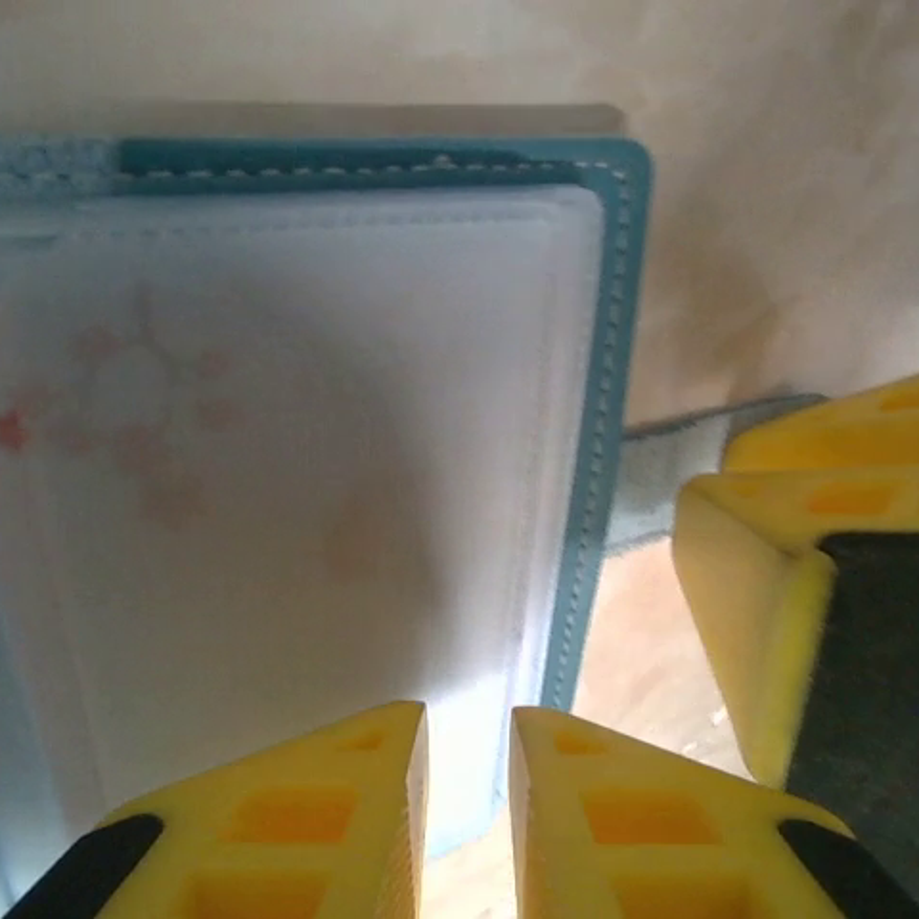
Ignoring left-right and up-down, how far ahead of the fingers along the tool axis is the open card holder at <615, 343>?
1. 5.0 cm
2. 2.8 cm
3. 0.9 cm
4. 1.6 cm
2
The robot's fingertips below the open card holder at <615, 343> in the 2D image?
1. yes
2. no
1
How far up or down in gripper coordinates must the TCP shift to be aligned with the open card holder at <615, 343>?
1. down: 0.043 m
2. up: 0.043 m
2
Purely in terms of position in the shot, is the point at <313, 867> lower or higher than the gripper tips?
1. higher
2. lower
2
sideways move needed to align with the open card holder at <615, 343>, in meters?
right: 0.019 m
